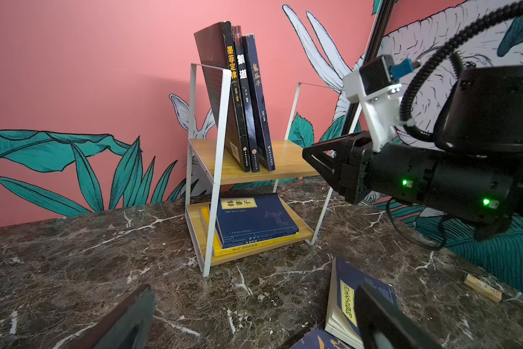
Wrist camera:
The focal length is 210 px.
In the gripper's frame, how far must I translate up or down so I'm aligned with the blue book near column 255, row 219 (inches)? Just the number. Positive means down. 8.4
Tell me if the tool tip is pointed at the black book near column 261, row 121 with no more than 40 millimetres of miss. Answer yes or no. yes
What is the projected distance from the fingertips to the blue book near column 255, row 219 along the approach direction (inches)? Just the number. 13.0
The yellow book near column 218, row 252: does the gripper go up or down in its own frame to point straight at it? down
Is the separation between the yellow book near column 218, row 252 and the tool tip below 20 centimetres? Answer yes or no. no
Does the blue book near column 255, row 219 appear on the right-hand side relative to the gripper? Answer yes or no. yes
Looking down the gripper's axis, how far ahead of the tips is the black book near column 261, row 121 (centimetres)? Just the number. 27.2
